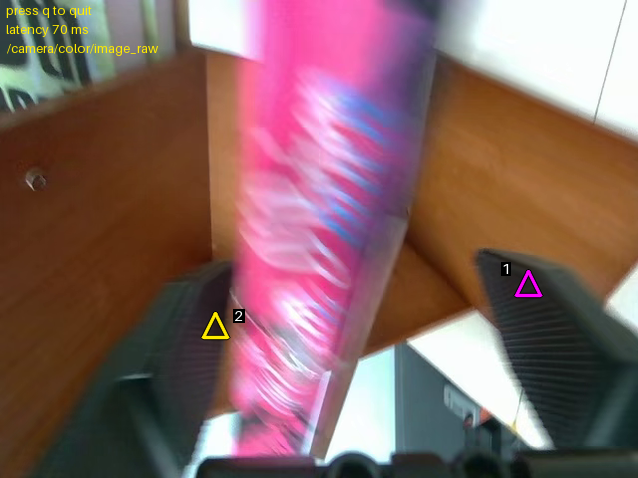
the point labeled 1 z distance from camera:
3.3 in.
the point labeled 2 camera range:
3.6 in.
